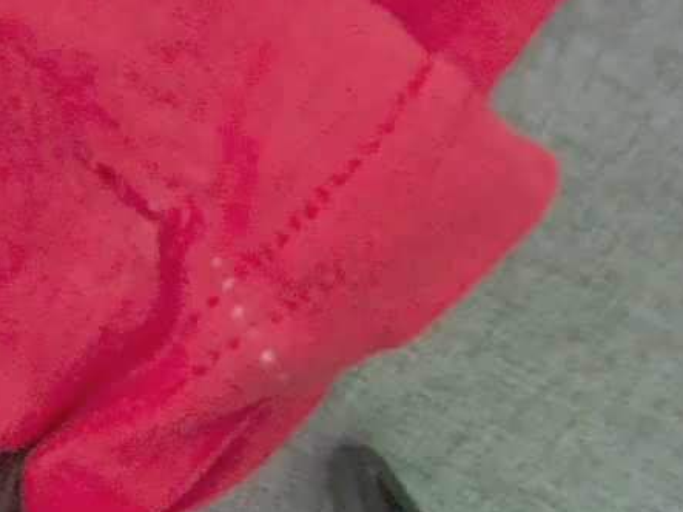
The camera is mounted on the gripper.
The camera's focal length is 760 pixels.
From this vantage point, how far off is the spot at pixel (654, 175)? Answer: 9.8 centimeters
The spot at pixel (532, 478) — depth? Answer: 10.0 centimeters
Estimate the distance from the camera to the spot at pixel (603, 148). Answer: 9.6 centimeters
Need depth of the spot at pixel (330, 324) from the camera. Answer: 8.3 centimeters
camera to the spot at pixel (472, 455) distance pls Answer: 9.8 centimeters
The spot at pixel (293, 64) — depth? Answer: 8.2 centimeters
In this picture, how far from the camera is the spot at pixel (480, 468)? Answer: 9.8 centimeters
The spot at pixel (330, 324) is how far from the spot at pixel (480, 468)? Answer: 3.1 centimeters
